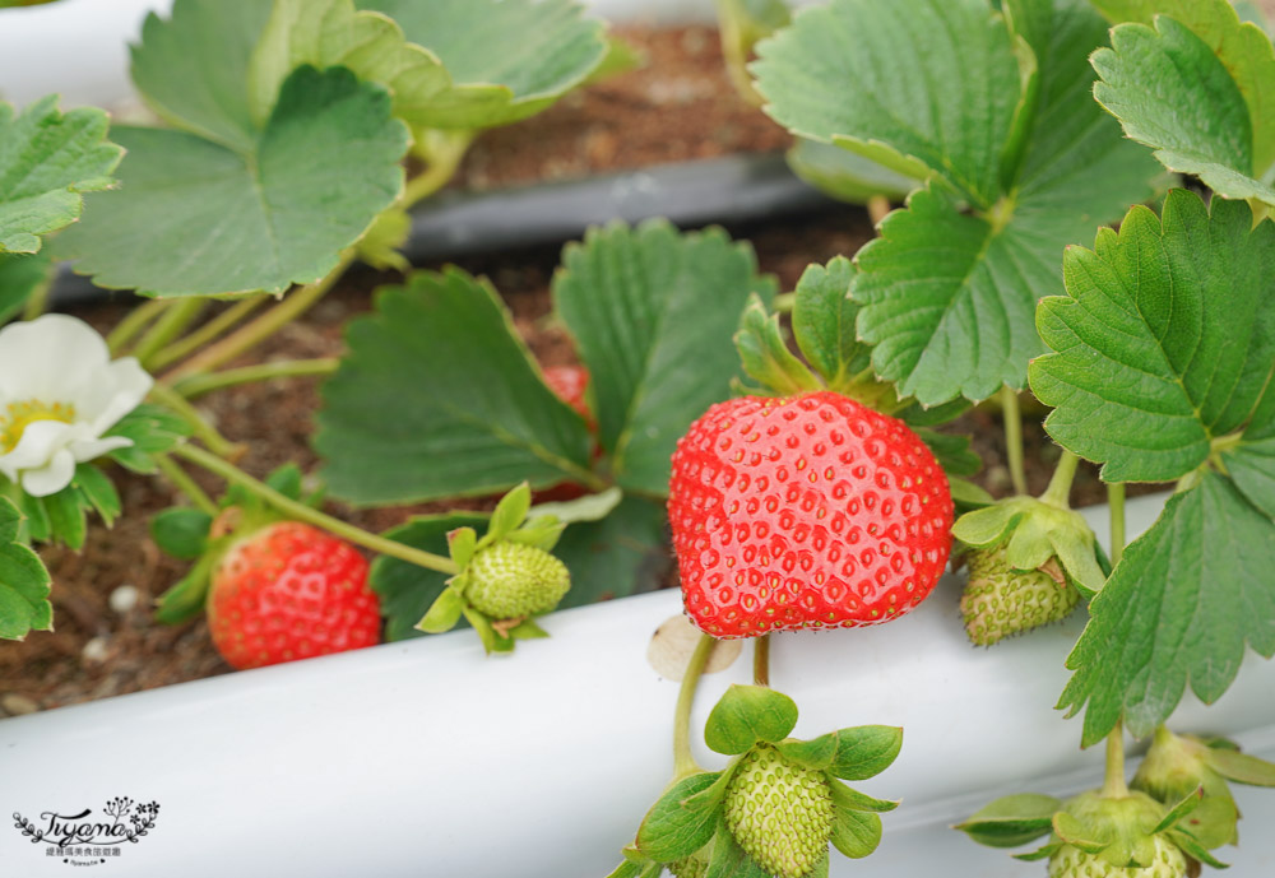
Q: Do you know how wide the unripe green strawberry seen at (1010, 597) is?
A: 1.7 cm
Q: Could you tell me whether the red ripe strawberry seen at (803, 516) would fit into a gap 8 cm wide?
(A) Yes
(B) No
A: A
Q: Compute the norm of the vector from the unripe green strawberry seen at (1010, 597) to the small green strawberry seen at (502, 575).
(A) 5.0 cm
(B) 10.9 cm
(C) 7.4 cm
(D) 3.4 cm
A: C
